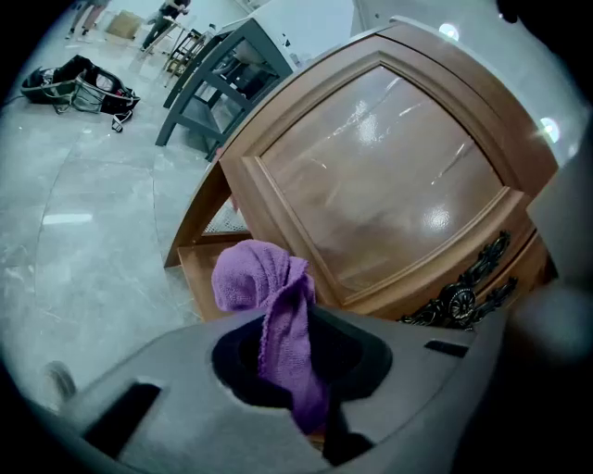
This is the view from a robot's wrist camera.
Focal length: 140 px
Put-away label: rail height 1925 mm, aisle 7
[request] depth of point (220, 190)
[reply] 22.1 cm
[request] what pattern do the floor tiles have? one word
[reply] marbled
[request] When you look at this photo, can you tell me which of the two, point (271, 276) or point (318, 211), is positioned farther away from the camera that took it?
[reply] point (318, 211)
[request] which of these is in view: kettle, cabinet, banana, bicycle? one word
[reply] cabinet
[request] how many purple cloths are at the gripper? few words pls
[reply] just one
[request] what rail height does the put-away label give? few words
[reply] 1925 mm
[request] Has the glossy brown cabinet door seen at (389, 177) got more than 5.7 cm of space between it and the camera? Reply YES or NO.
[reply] YES
